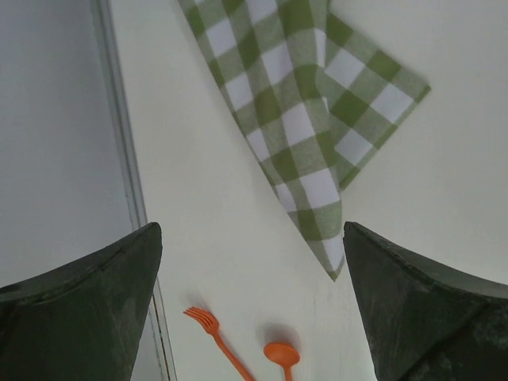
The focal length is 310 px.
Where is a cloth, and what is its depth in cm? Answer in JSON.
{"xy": [316, 98], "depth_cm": 22.6}
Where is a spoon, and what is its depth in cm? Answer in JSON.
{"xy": [281, 353], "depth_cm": 35.0}
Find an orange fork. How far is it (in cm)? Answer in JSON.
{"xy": [200, 315], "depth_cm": 38.0}
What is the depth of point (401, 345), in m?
0.092
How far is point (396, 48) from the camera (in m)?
0.258
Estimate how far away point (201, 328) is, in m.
0.391
